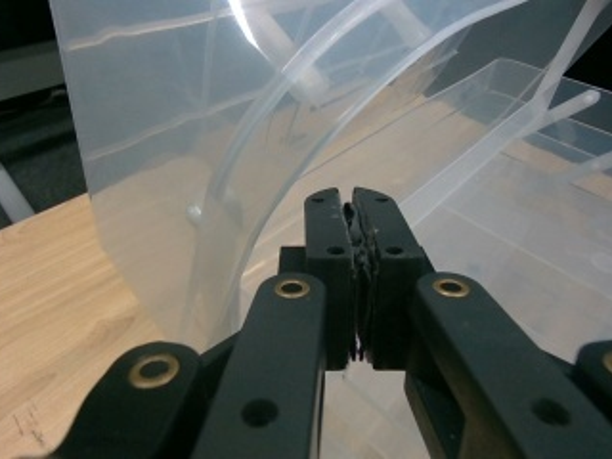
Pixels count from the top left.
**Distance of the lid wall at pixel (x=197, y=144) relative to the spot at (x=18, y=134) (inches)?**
About 77.8 inches.

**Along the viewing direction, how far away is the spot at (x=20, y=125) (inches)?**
68.6 inches from the camera.

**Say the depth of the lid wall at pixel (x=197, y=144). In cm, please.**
11.0 centimetres from the camera.

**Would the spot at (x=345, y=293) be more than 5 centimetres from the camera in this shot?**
yes

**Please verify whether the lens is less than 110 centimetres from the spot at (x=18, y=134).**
no

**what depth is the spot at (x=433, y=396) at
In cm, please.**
7.1 centimetres, roughly.

